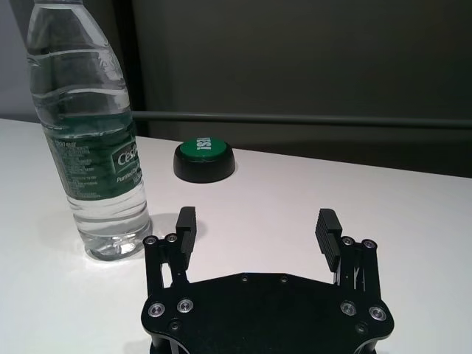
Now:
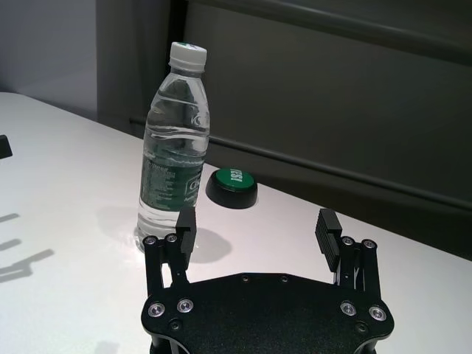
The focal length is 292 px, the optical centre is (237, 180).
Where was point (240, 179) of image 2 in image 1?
[209, 146]
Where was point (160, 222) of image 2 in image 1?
[94, 216]
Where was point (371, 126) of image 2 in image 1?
[359, 64]
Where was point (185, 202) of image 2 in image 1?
[120, 183]
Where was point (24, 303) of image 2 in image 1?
out of view
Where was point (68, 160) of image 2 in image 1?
[9, 169]
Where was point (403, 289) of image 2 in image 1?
[428, 235]
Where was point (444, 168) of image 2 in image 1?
[450, 93]
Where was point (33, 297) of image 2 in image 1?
out of view
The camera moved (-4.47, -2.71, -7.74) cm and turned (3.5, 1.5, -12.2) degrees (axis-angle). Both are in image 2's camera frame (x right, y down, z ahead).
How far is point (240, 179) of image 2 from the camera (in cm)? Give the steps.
In image 1: (209, 146)
Lens distortion: small
With the camera's turn undone = (209, 146) rotated by (-3.5, -1.5, 12.2) degrees = (207, 158)
Disparity in x = 207 − 240 = -33 px
Pixels from centre = 207 − 237 = -30 px
Depth = (focal length × move right − pixels from centre × move ahead) ÷ disparity = (292 × (-4.47) − (-30) × (-7.74)) ÷ (-33) = (-1305.24 − 232.2) ÷ (-33) = -1537.44 ÷ (-33) = 46.6 cm
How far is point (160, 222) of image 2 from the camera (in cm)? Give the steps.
In image 1: (94, 216)
Lens distortion: small
With the camera's turn undone = (94, 216) rotated by (-3.5, -1.5, 12.2) degrees = (77, 202)
Disparity in x = 77 − 160 = -83 px
Pixels from centre = 77 − 237 = -160 px
Depth = (focal length × move right − pixels from centre × move ahead) ÷ disparity = (292 × (-4.47) − (-160) × (-7.74)) ÷ (-83) = (-1305.24 − 1238.4) ÷ (-83) = -2543.64 ÷ (-83) = 30.6 cm
